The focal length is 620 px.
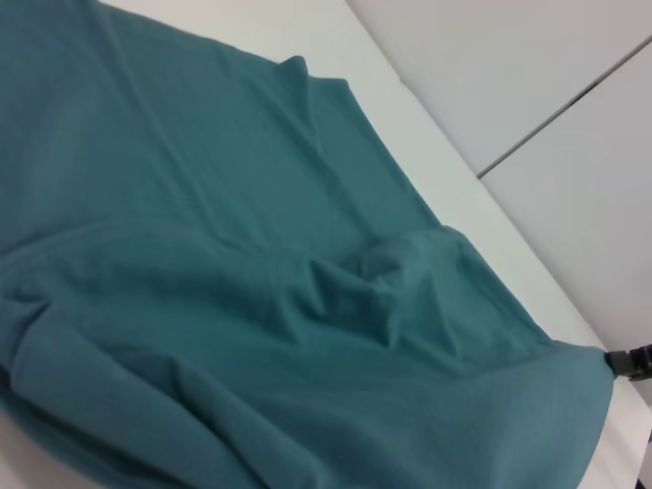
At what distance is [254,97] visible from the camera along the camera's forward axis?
508mm

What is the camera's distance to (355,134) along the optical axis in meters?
0.617

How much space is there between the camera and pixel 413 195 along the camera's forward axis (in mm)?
626

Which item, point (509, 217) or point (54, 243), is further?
point (509, 217)

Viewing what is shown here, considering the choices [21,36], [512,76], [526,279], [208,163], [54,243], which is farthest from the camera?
[512,76]

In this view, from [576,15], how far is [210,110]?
62.4 cm

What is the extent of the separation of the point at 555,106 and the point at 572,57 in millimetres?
67

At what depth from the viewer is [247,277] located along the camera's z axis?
0.342 metres

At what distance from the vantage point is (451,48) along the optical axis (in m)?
0.943

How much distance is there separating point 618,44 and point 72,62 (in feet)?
2.375

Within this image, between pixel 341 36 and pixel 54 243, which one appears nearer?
pixel 54 243

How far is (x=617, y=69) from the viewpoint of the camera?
0.826m

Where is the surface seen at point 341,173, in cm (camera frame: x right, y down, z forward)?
(1.9, -6.5, 53.1)

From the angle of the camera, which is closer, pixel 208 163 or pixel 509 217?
pixel 208 163

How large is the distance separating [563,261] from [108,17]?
0.689 meters

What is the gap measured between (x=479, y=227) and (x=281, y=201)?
399 mm

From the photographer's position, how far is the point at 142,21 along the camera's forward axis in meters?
0.451

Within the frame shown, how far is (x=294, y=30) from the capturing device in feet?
2.389

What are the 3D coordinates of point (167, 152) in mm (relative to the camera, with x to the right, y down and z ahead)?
(-92, -58, 376)

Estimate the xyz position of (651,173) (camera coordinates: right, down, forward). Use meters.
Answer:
(0.430, -0.098, 0.813)

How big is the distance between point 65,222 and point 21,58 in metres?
0.109

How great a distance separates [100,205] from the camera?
0.314 meters

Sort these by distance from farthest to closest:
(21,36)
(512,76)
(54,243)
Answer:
(512,76) > (21,36) > (54,243)
